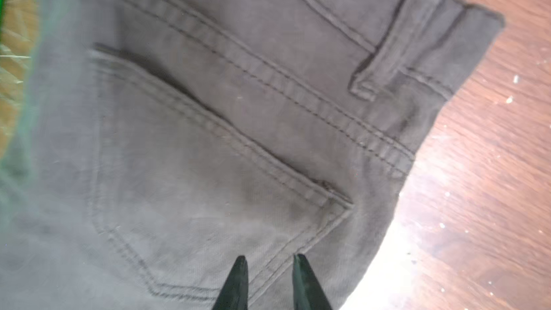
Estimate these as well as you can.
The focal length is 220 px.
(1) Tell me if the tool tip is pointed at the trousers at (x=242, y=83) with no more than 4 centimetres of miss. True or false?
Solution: False.
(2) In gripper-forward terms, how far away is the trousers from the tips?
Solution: Roughly 5.7 centimetres.
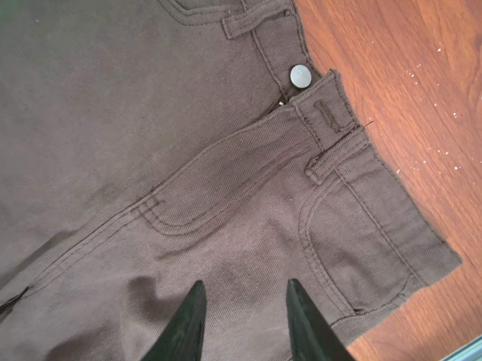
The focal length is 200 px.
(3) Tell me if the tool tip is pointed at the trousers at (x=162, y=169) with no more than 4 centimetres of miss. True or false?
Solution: False.
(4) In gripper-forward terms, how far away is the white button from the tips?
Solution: Roughly 10.8 centimetres.
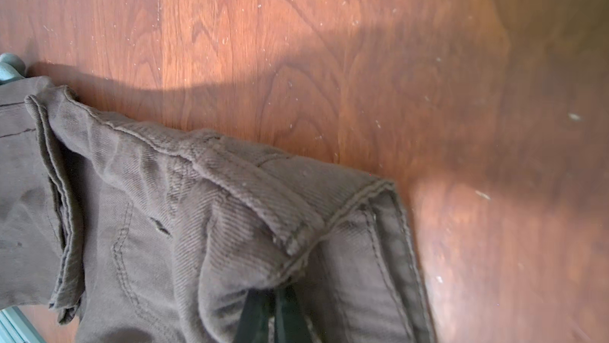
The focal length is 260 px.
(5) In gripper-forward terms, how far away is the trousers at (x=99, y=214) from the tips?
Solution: Roughly 13.2 centimetres.
